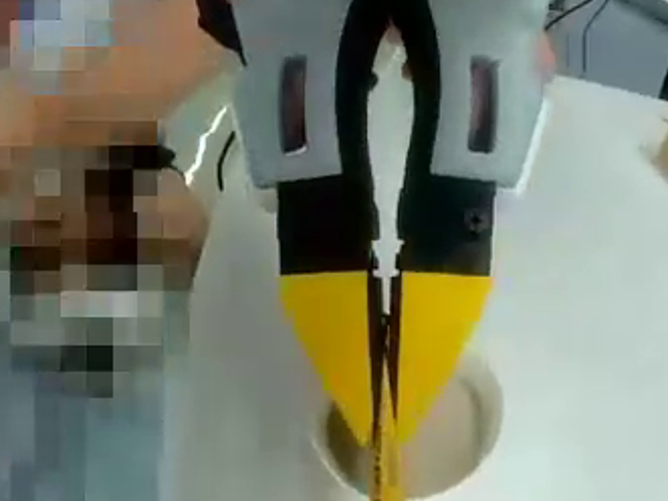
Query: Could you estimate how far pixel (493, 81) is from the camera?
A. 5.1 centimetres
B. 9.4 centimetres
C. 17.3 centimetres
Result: B
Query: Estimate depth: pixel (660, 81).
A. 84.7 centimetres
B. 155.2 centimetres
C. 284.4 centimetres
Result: B
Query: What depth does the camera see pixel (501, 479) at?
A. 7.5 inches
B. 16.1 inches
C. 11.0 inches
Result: A
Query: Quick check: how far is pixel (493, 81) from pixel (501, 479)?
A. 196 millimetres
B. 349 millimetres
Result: A
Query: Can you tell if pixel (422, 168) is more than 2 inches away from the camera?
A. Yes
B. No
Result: A
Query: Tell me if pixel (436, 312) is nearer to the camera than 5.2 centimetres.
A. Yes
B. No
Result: B
